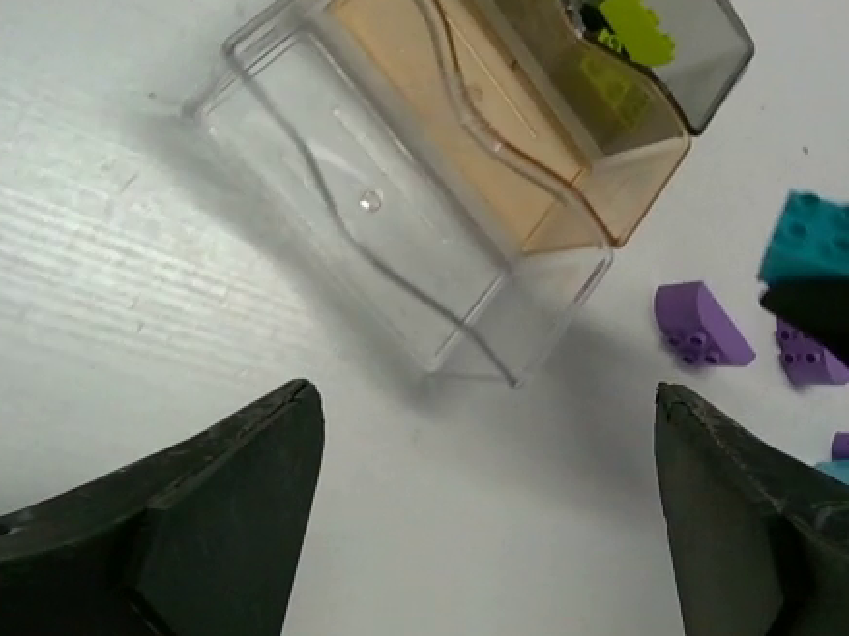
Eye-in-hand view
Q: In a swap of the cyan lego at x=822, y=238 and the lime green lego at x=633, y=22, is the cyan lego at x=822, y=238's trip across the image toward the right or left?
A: left
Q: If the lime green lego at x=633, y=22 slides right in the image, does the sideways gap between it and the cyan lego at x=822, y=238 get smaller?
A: yes
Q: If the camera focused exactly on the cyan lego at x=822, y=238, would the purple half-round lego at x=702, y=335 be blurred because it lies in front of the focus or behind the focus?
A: behind the focus
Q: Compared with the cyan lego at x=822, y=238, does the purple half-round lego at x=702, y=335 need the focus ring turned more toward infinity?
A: yes
